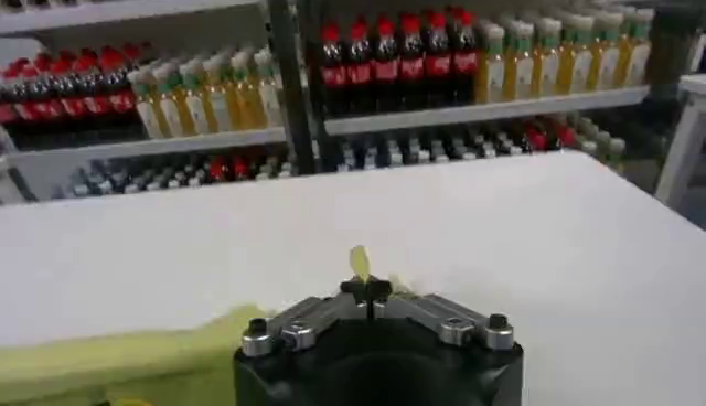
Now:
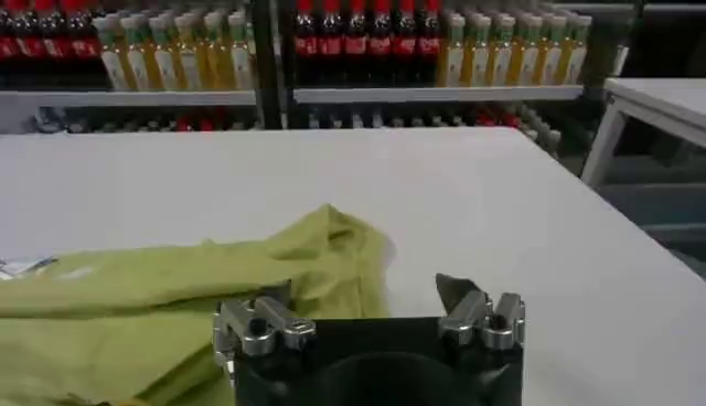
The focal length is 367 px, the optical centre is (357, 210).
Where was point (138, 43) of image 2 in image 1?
[170, 91]
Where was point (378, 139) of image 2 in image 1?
[415, 176]
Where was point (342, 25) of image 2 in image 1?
[371, 51]
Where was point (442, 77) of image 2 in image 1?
[483, 94]
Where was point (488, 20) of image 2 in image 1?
[529, 27]
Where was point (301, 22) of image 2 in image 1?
[328, 52]
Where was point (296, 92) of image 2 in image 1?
[327, 124]
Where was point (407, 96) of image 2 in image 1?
[446, 117]
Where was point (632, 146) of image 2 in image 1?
out of view
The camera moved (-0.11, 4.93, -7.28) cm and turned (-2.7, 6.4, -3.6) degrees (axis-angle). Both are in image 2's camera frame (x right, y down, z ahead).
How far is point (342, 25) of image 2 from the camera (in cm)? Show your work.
Same point in image 1: (371, 51)
Lens distortion: small
With the camera's turn undone = (371, 51) rotated by (2.7, -6.4, 3.6) degrees = (341, 30)
Parallax in y = 30 - 25 = 5 px, too small to triangulate
Depth: about 103.5 cm
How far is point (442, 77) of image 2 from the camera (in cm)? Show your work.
Same point in image 1: (483, 94)
Lens distortion: small
With the camera's turn undone = (483, 94) rotated by (2.7, -6.4, 3.6) degrees = (448, 86)
Parallax in y = 86 - 77 = 9 px, too small to triangulate
Depth: about 110.4 cm
